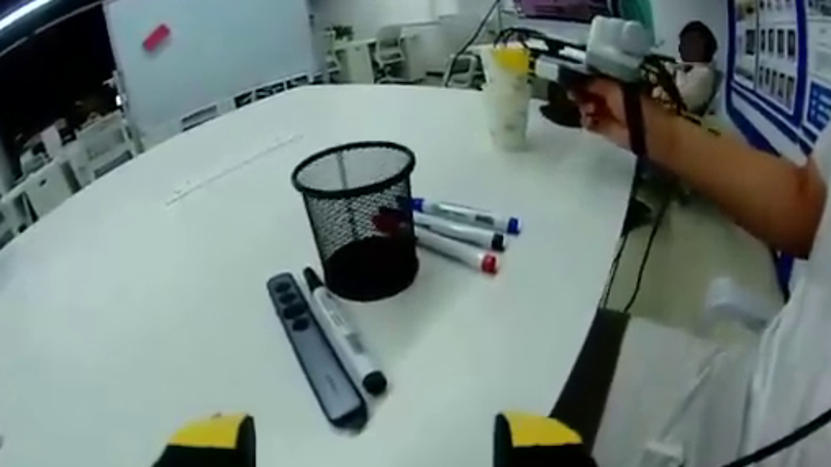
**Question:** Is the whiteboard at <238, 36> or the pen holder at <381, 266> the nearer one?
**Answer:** the pen holder

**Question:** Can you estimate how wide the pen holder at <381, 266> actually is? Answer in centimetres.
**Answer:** 7.2 centimetres

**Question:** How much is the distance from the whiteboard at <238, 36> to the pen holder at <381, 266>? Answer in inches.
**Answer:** 55.1 inches

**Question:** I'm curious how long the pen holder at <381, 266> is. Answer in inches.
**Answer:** 5.1 inches

